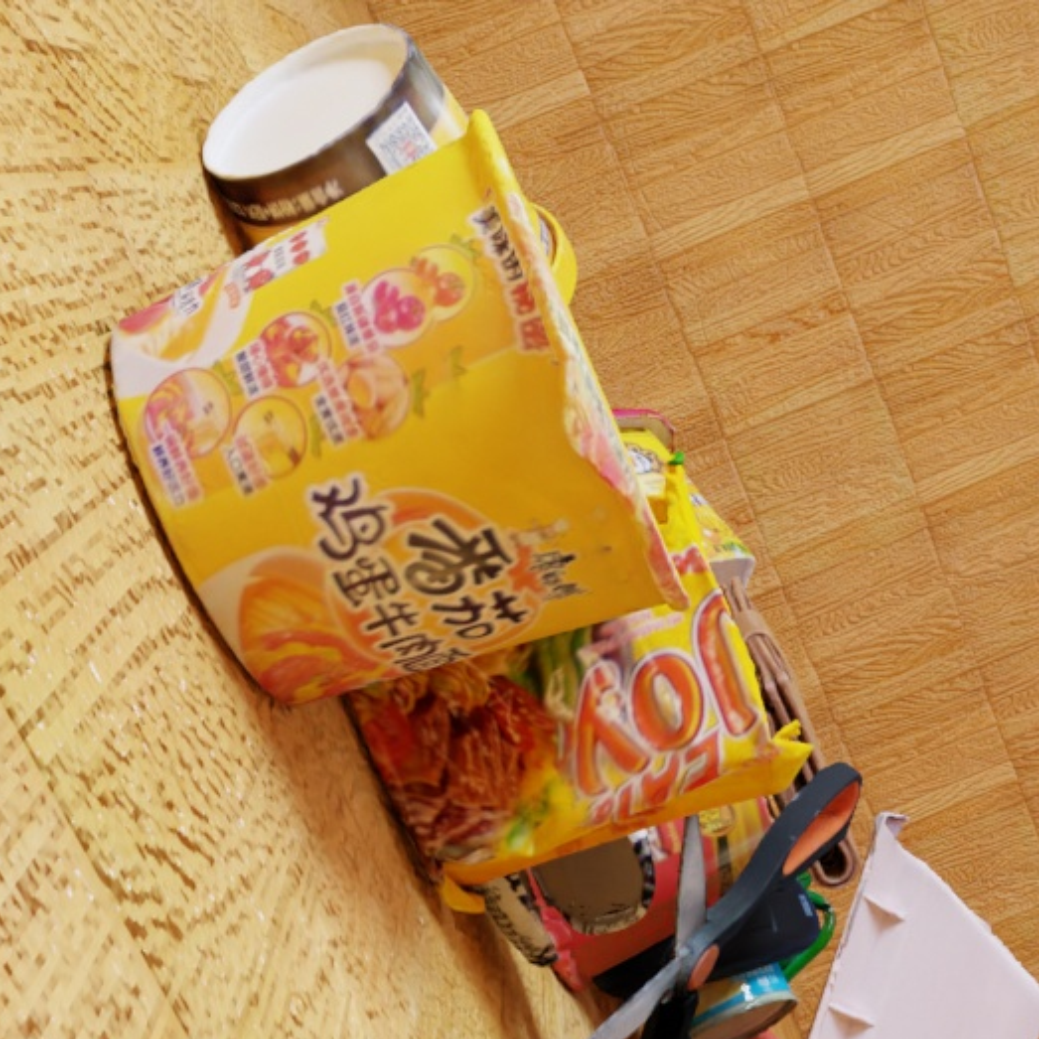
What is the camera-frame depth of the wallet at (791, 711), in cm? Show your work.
Edge pixels: (740, 579), (842, 887)
Actual size across the view ≈ 14.7 cm
Apparent size = √((842 - 740)² + (887 - 579)²) = 324 px
Focal length ≈ 1820 px
Distance from the camera = focal length × actual size / apparent size = 1820 × 14.7 / 324 = 82.6 cm
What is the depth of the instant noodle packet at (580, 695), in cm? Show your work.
Edge pixels: (370, 763), (730, 605)
Actual size across the view ≈ 12.1 cm
Apparent size = √((730 - 370)² + (763 - 605)²) = 393 px
Distance from the camera = focal length × actual size / apparent size = 1820 × 12.1 / 393 = 56.0 cm
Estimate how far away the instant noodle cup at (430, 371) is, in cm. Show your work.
Edge pixels: (474, 112), (658, 607)
Actual size across the view ≈ 13.8 cm
Apparent size = √((658 - 474)² + (607 - 112)²) = 528 px
Distance from the camera = focal length × actual size / apparent size = 1820 × 13.8 / 528 = 47.6 cm
